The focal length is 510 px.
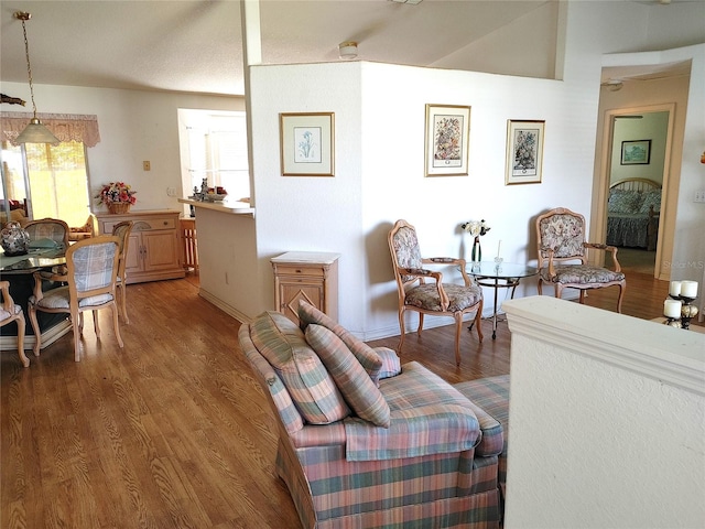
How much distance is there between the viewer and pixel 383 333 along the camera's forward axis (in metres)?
4.39

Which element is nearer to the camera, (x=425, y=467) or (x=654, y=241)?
(x=425, y=467)

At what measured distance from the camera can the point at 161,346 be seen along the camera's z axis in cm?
419

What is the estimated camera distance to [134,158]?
673 centimetres

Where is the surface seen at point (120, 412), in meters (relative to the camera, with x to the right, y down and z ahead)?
(-1.38, 0.88, 3.04)

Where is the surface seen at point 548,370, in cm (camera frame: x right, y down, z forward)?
(42, 23, 110)

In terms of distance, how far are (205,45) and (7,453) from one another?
420 cm

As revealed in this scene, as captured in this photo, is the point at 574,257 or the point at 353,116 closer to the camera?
the point at 353,116

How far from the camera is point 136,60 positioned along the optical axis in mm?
5555

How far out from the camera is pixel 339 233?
164 inches

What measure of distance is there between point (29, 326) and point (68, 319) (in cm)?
49

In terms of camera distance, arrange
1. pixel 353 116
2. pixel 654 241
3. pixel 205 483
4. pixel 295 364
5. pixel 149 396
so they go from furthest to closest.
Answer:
pixel 654 241 → pixel 353 116 → pixel 149 396 → pixel 205 483 → pixel 295 364

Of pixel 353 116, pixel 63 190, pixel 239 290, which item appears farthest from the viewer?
pixel 63 190

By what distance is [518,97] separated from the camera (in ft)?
15.3

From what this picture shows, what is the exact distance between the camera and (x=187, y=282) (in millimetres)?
6574

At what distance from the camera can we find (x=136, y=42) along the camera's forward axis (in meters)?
5.11

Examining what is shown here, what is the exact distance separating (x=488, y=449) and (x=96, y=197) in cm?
615

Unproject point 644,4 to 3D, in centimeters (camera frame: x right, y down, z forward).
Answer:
(301, -267, 526)

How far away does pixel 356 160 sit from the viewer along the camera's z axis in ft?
13.2

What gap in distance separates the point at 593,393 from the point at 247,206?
3.60 m

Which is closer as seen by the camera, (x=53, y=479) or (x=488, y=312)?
(x=53, y=479)

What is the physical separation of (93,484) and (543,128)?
4.54 meters

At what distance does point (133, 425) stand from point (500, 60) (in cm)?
506
